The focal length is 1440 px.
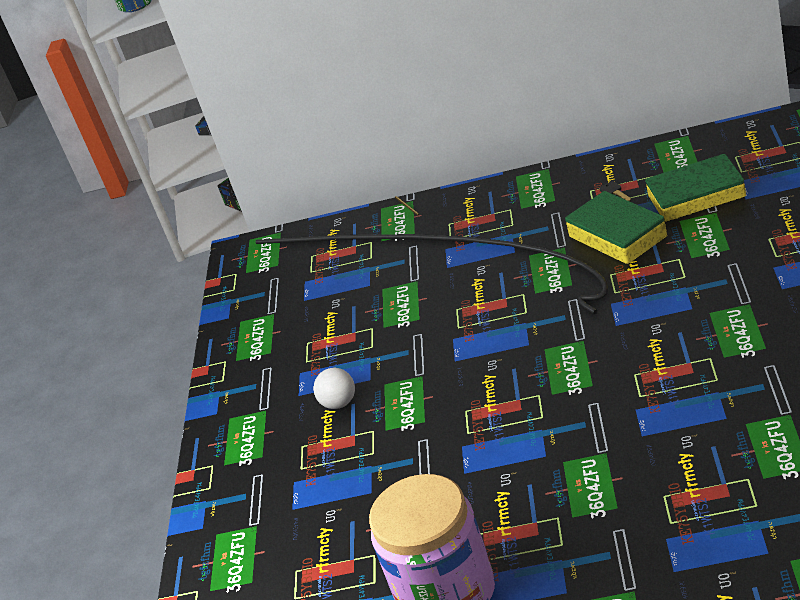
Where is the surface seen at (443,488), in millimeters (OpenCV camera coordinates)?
(36, 158, 1208)

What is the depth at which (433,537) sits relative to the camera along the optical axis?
116.7 cm

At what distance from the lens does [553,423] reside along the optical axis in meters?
1.40

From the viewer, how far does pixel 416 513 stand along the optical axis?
1193 millimetres

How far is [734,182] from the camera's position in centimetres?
159.4

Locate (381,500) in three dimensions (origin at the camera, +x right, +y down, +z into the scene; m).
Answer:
(-0.016, 0.169, 1.217)

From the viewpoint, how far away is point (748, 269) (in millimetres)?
1506

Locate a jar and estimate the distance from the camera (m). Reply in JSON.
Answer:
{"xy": [430, 541], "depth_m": 1.167}

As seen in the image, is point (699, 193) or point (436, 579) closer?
point (436, 579)

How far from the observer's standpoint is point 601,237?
5.175ft

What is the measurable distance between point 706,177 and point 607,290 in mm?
193

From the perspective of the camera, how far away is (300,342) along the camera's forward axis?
63.44 inches

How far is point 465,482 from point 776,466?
28.6 cm

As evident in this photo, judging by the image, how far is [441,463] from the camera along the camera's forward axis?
1394 millimetres

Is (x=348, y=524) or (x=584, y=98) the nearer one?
(x=348, y=524)

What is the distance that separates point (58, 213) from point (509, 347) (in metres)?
2.13

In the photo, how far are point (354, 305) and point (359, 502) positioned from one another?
1.051ft

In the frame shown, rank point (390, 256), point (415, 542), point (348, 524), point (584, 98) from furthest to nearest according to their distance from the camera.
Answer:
point (584, 98) > point (390, 256) > point (348, 524) > point (415, 542)
